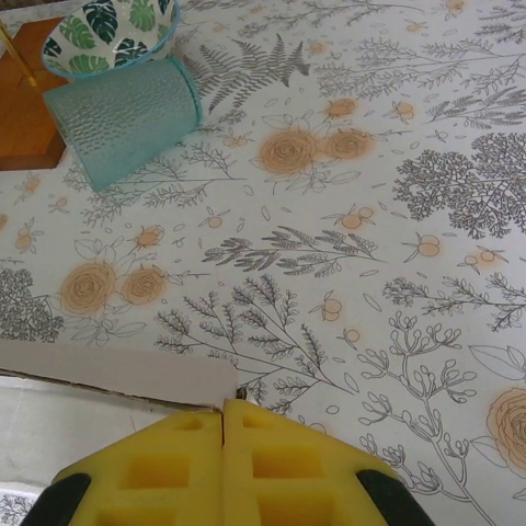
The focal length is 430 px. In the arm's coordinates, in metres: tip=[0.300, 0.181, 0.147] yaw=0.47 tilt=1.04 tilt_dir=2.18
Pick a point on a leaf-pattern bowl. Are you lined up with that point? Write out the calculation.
Leaf-pattern bowl: pixel (105, 35)
Going straight down, the gripper lands at: (289, 489)
Offset right in the image ≈ -0.127 m
Offset up in the image ≈ 0.382 m
Image right, in the arm's axes = (cos(yaw), sin(yaw)) = (cos(0.47), sin(0.47)) = (0.892, 0.453)
Image up, in the arm's axes = (-sin(yaw), cos(yaw)) = (-0.453, 0.892)
Move = offset right × image right + offset up × image up = -0.127 × (0.892, 0.453) + 0.382 × (-0.453, 0.892) = (-0.286, 0.283) m
Goal = tip + move = (0.300, 0.181) + (-0.286, 0.283) = (0.014, 0.464) m
Length of the move = √((-0.286)² + 0.283²) = 0.402 m
Lined up (within 0.02 m)? 0.402 ≥ 0.02, so no
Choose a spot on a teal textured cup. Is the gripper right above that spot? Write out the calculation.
Teal textured cup: pixel (119, 117)
Going straight down, the gripper lands at: (289, 489)
Offset right in the image ≈ -0.083 m
Offset up in the image ≈ 0.219 m
Image right, in the arm's axes = (cos(yaw), sin(yaw)) = (cos(0.47), sin(0.47)) = (0.892, 0.453)
Image up, in the arm's axes = (-sin(yaw), cos(yaw)) = (-0.453, 0.892)
Move = offset right × image right + offset up × image up = -0.083 × (0.892, 0.453) + 0.219 × (-0.453, 0.892) = (-0.173, 0.158) m
Goal = tip + move = (0.300, 0.181) + (-0.173, 0.158) = (0.127, 0.339) m
Length of the move = √((-0.173)² + 0.158²) = 0.234 m
Lined up (within 0.02 m)? 0.234 ≥ 0.02, so no
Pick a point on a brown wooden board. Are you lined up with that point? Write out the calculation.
Brown wooden board: pixel (6, 132)
Going straight down, the gripper lands at: (289, 489)
Offset right in the image ≈ -0.218 m
Offset up in the image ≈ 0.289 m
Image right, in the arm's axes = (cos(yaw), sin(yaw)) = (cos(0.47), sin(0.47)) = (0.892, 0.453)
Image up, in the arm's axes = (-sin(yaw), cos(yaw)) = (-0.453, 0.892)
Move = offset right × image right + offset up × image up = -0.218 × (0.892, 0.453) + 0.289 × (-0.453, 0.892) = (-0.325, 0.159) m
Goal = tip + move = (0.300, 0.181) + (-0.325, 0.159) = (-0.025, 0.340) m
Length of the move = √((-0.325)² + 0.159²) = 0.362 m
Lined up (within 0.02 m)? 0.362 ≥ 0.02, so no
